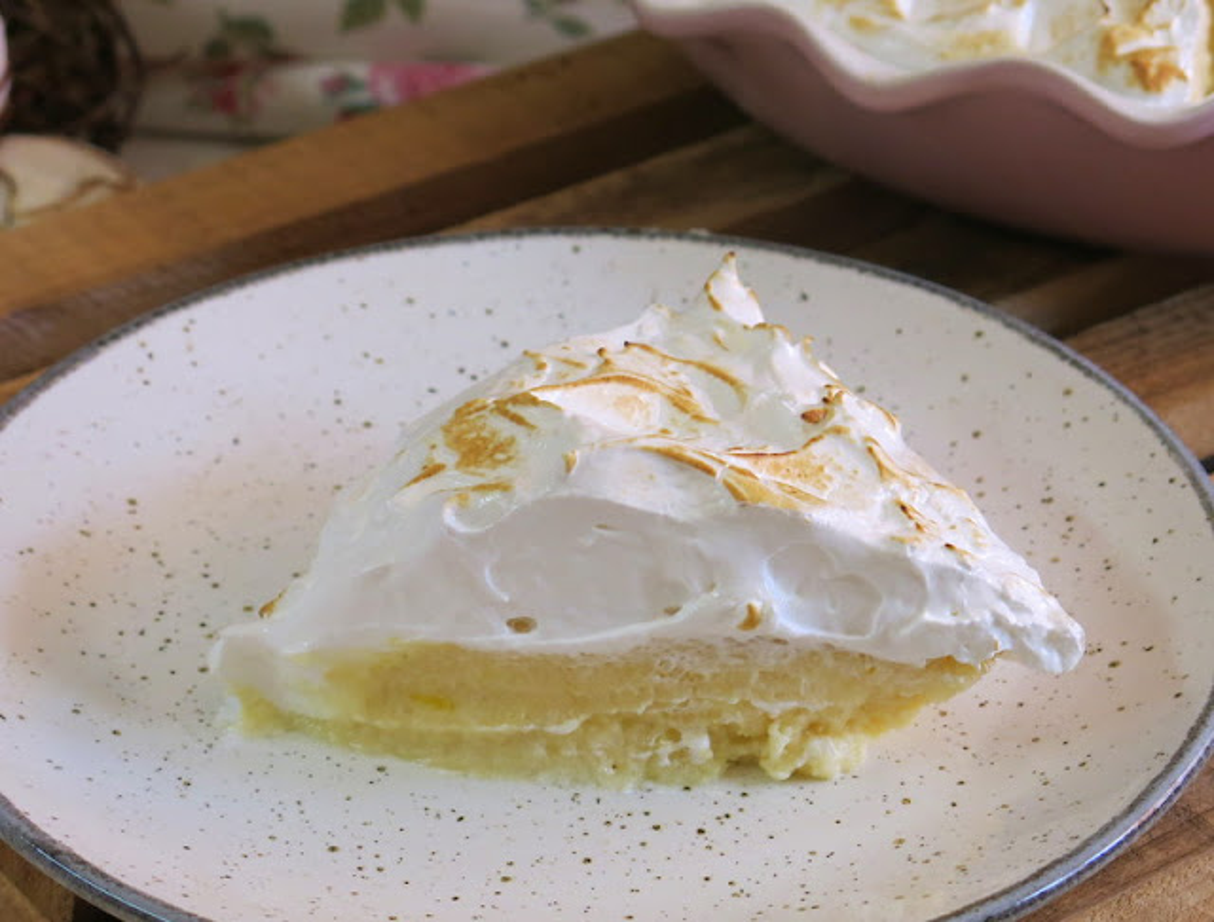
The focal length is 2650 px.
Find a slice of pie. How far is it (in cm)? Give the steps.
Pixel: (645, 570)
Edges: (220, 638), (1025, 562)
Span in the image = √((1025 - 220)² + (638 - 562)²) = 809 px
True span ≈ 11.9 cm
Distance = focal length · true span / span in the image = 2650 · 11.9 / 809 = 39.0 cm
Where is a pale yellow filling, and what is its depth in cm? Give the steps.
Pixel: (611, 706)
Edges: (247, 712), (981, 672)
Span in the image = √((981 - 247)² + (712 - 672)²) = 735 px
True span ≈ 10.9 cm
Distance = focal length · true span / span in the image = 2650 · 10.9 / 735 = 39.3 cm
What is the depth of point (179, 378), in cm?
45.6
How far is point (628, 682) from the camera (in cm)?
39.1
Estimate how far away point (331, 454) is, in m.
0.453
